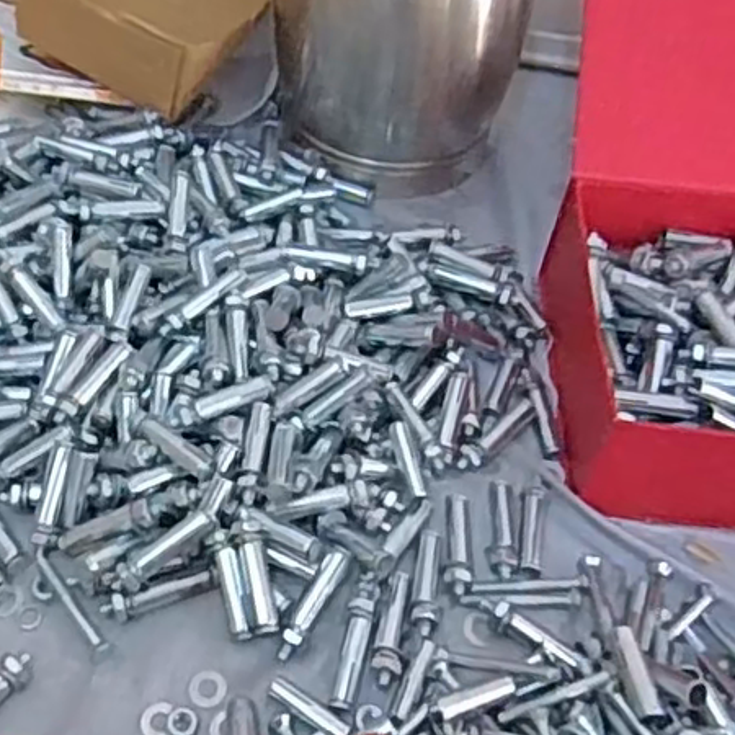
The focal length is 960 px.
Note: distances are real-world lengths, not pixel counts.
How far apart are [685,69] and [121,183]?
337mm

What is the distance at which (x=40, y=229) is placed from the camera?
0.55m

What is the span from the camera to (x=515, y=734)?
1.318 feet

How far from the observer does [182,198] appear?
22.04 inches

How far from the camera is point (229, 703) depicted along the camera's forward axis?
0.41 meters

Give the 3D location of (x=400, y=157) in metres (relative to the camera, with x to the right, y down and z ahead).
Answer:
(0.022, -0.141, 0.643)

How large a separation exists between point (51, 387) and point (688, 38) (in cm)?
41.0

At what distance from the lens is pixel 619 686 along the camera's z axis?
1.331 ft

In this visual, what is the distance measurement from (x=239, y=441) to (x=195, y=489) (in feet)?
0.11

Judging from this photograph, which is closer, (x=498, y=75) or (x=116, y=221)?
(x=116, y=221)

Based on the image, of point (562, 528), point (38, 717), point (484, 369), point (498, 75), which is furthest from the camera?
point (498, 75)

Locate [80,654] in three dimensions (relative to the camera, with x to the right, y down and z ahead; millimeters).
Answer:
(-128, 128, 422)

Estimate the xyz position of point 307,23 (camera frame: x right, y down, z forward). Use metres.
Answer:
(-0.037, -0.213, 0.591)

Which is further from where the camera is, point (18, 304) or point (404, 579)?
point (18, 304)

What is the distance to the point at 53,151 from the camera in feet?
1.94

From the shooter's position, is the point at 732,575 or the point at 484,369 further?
the point at 484,369

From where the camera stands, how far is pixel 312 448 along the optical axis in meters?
0.48

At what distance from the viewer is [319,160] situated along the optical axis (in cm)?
64.0

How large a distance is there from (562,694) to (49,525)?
9.63 inches

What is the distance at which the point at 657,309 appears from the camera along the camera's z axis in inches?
20.89

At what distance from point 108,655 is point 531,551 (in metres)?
0.21

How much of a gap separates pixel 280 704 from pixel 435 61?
0.40 metres

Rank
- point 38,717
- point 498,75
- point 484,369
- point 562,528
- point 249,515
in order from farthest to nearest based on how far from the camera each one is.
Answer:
point 498,75
point 484,369
point 562,528
point 249,515
point 38,717
